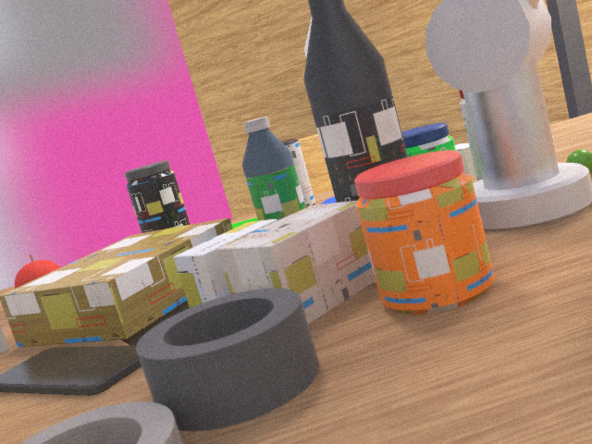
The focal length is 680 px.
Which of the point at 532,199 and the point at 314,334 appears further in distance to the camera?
the point at 532,199

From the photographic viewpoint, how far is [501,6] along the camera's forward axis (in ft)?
1.944

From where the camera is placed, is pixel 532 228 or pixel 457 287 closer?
pixel 457 287

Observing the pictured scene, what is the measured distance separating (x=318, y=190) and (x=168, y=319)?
230.2 centimetres

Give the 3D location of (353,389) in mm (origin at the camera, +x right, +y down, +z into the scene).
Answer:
(35, 100, 406)

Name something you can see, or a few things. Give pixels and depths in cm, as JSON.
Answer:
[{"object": "box", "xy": [106, 289], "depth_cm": 62.9}, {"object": "jar", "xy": [424, 233], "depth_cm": 47.2}, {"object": "phone", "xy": [71, 370], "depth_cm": 56.3}]

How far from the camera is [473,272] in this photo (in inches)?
19.05

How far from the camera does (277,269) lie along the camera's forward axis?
0.518 meters

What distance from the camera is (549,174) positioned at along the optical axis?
648 mm

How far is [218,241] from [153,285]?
11.6 cm

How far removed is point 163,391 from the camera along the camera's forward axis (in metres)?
0.415

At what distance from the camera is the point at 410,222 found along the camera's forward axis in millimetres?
472

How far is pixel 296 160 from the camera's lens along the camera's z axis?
1038mm

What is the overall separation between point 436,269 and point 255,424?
0.553 feet

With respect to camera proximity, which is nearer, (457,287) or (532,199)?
(457,287)

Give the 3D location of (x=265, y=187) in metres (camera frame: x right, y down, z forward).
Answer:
(-0.036, -0.041, 0.805)

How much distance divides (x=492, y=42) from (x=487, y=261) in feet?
0.724

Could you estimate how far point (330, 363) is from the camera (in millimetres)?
454
